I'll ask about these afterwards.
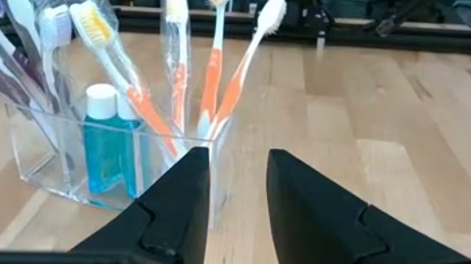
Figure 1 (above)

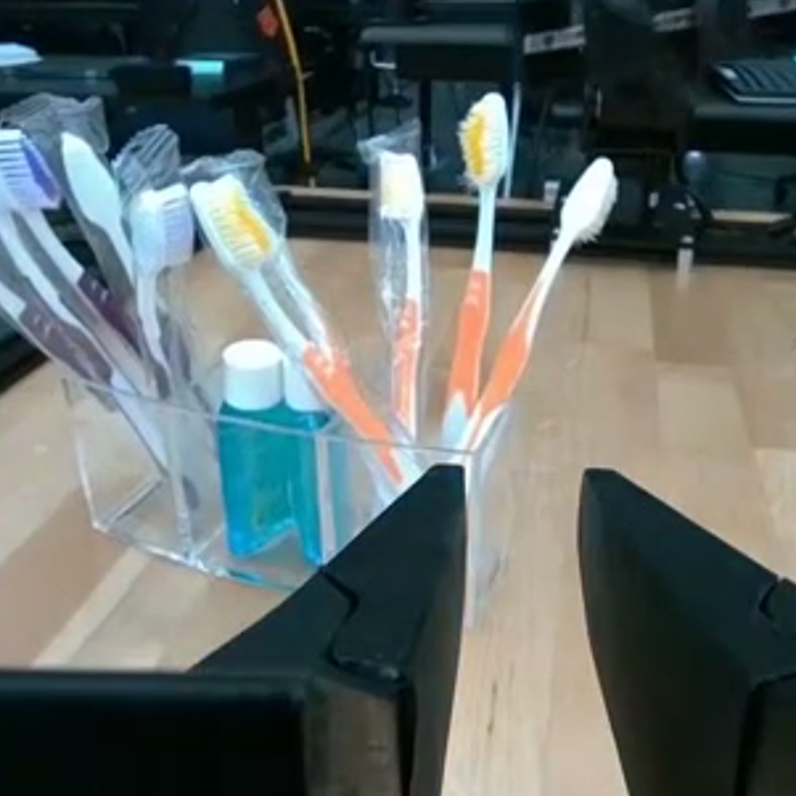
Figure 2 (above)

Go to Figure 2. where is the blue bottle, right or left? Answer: Left.
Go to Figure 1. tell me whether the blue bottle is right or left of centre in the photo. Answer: Left.
